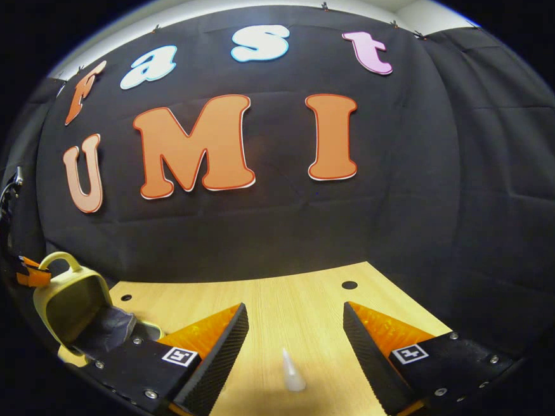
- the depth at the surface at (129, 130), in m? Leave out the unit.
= 0.441
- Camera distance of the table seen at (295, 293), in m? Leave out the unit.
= 0.569
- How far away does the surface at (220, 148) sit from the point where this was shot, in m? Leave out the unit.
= 0.504
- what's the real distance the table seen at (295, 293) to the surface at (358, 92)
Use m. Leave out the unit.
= 0.741
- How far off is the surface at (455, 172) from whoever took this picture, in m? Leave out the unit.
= 0.476
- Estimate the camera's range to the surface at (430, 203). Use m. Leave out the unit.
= 0.557
